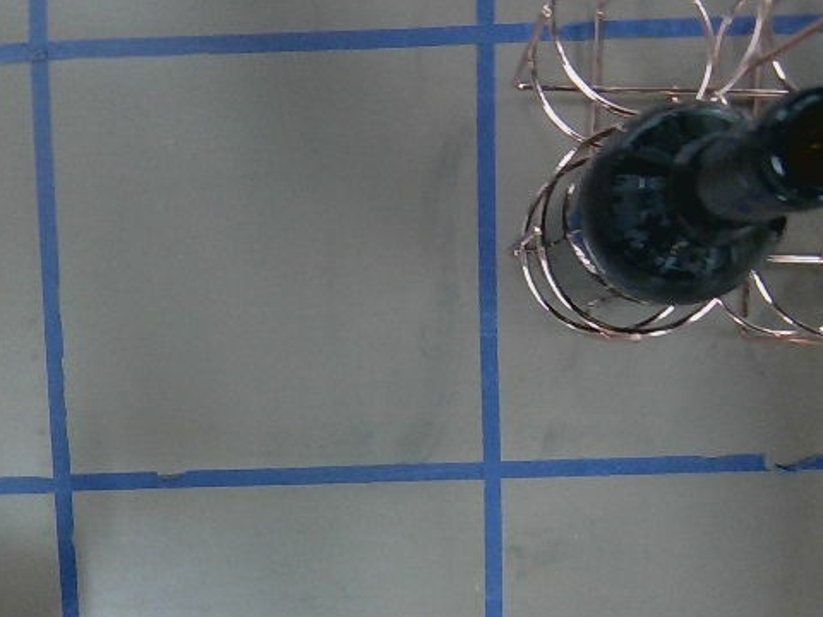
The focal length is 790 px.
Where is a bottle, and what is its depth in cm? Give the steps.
Location: (686, 196)
Endpoints: (664, 108), (776, 240)
Apparent size = sqrt((776 - 664)**2 + (240 - 108)**2) = 173 px
Actual size ~ 5.9 cm
Distance from the camera = focal length * actual size / apparent size = 790 * 5.9 / 173 = 26.9 cm
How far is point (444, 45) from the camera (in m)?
0.427
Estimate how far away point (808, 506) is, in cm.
45.0
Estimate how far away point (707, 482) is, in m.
0.449
